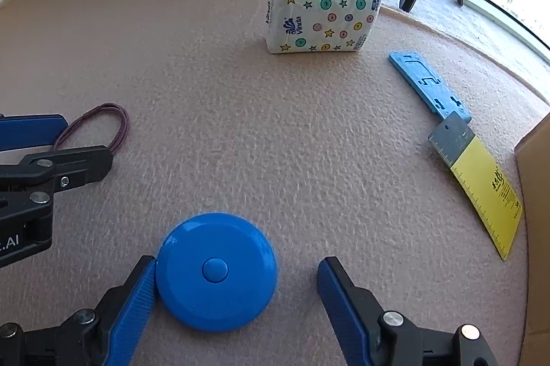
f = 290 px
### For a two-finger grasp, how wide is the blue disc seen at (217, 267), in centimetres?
4.9 cm.

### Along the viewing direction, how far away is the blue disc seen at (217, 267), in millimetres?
108 mm.

